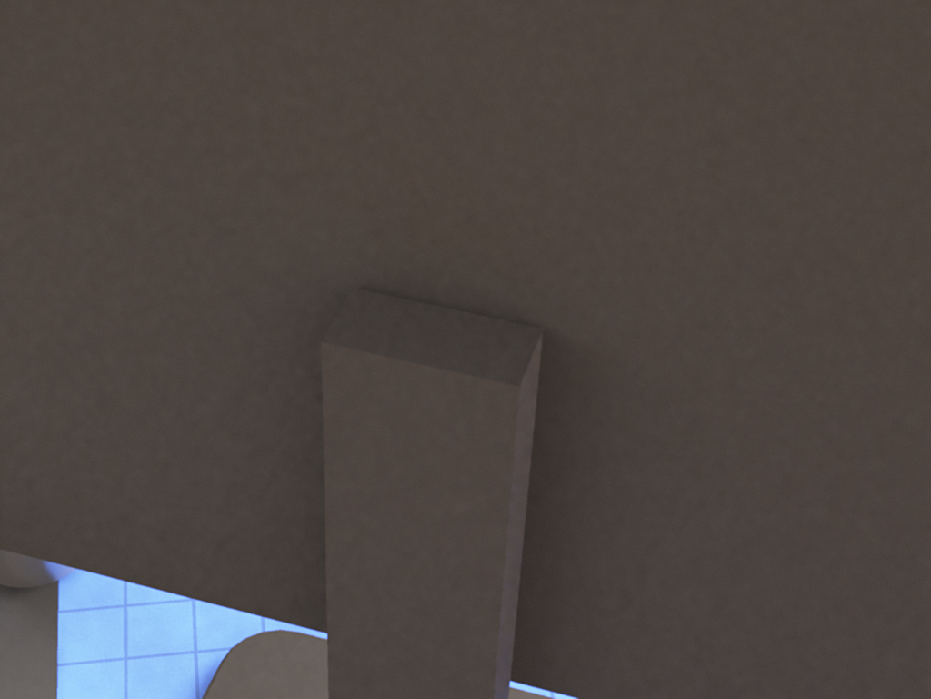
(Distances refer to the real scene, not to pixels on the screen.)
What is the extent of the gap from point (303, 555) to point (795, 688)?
163mm

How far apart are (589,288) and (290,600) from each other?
0.594ft

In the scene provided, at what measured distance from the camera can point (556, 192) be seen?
0.423 m

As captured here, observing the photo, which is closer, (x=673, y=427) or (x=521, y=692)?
(x=673, y=427)

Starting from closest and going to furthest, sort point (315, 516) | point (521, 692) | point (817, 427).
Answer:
point (817, 427) → point (315, 516) → point (521, 692)

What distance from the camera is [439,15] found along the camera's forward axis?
1.314 ft

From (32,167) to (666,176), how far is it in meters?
0.183

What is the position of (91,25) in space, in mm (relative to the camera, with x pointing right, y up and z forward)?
(-98, 85, 432)

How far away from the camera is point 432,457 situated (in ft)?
1.502

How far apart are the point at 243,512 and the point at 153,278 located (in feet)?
0.307

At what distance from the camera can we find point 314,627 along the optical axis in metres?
0.564

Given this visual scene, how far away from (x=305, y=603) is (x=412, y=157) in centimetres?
19.0

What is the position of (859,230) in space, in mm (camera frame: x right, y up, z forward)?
(97, 29, 405)

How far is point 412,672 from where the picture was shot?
52.0cm

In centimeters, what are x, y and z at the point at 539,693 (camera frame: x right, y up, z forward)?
(3.2, -14.7, 70.5)

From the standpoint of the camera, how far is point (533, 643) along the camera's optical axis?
536 millimetres

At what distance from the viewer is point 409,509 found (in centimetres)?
47.4

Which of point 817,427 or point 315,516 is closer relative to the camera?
point 817,427

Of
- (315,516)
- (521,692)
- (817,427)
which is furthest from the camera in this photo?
(521,692)

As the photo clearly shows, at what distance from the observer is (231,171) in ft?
1.474

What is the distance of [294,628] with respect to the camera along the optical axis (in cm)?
72.6

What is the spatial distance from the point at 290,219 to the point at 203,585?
0.550ft

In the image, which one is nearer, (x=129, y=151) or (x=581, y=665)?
(x=129, y=151)
